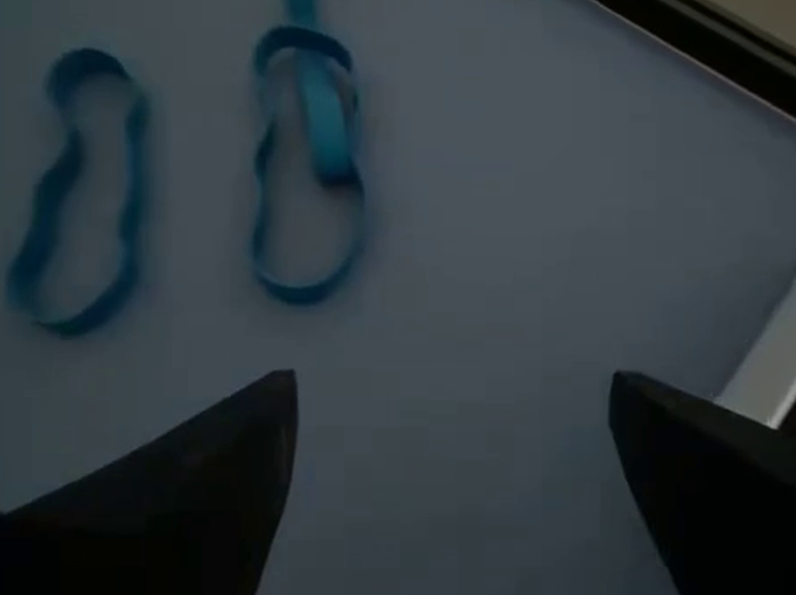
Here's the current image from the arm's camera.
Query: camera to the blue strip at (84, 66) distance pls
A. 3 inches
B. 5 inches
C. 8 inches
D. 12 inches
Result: D
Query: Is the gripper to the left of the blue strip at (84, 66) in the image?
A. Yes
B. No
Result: B
